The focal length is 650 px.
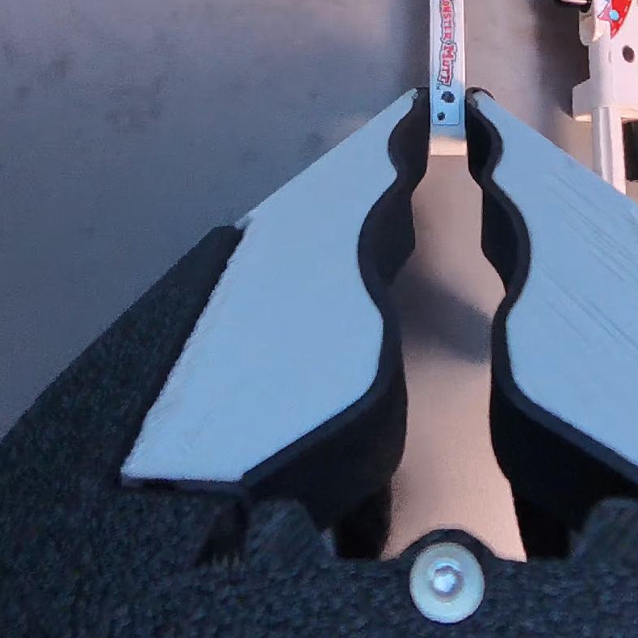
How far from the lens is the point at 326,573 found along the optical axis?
0.195ft

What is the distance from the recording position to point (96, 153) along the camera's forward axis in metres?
0.14

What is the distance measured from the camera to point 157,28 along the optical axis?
0.447 feet

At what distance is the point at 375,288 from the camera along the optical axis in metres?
0.09
